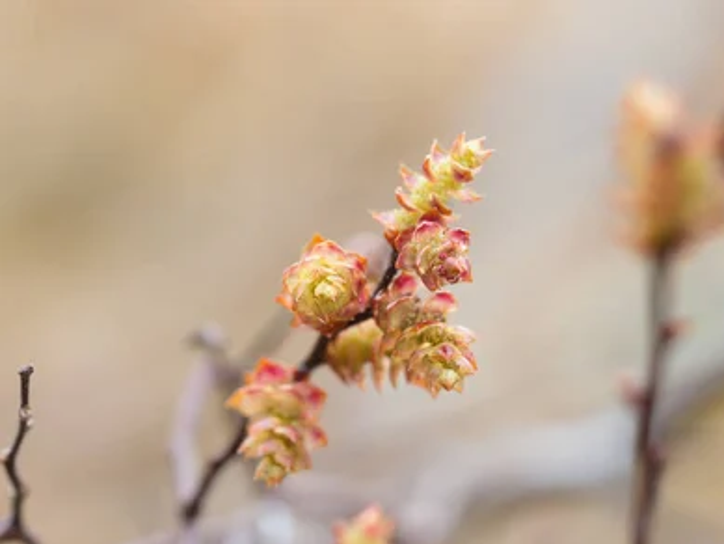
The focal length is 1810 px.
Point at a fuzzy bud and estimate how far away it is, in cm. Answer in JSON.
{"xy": [669, 174], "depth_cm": 16.4}
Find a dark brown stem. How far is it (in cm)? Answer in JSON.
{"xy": [650, 442], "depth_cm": 15.0}
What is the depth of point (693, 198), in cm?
16.4
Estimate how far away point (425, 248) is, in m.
0.102
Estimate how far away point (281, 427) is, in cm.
11.0
